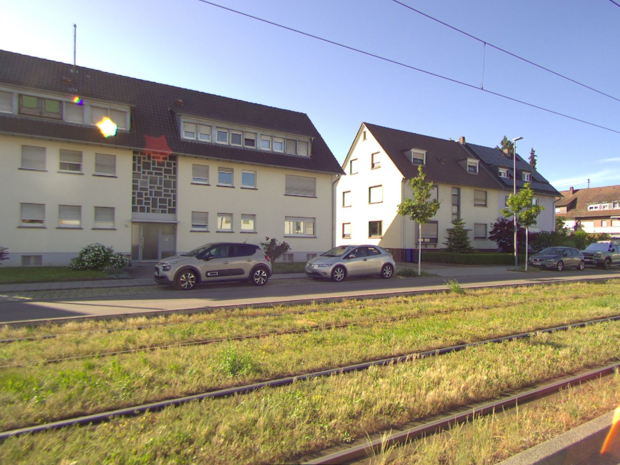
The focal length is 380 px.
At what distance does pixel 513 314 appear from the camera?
761 centimetres

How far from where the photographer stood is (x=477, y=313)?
24.9 ft

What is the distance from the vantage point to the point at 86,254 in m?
15.7

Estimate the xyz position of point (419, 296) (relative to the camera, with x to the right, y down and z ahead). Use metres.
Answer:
(2.80, 1.58, 9.76)

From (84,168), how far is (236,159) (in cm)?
812

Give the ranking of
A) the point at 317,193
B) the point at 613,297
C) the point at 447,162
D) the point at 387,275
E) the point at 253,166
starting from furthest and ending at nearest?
the point at 447,162
the point at 317,193
the point at 253,166
the point at 387,275
the point at 613,297

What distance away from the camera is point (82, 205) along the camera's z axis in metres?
19.1

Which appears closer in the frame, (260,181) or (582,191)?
(260,181)

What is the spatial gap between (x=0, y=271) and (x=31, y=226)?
17.5 ft

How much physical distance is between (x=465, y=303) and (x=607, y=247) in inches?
958

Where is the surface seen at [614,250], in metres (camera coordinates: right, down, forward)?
(21.46, 1.23, 26.93)

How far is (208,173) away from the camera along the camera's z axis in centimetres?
2245

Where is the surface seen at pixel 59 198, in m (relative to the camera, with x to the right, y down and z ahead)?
(-12.23, -1.61, 18.64)

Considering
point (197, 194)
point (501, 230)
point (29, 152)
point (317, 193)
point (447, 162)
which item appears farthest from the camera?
point (447, 162)

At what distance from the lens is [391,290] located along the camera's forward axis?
10.6 metres

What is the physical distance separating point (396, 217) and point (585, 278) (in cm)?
1555

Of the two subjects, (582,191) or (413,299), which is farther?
(582,191)

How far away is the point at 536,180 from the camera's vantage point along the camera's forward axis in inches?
1589

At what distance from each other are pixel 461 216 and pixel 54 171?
30006 millimetres

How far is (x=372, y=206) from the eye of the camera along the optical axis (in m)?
32.8

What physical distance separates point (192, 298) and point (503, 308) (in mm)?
7088

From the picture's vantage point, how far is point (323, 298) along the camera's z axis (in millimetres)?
9357

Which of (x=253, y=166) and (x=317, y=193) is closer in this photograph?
(x=253, y=166)
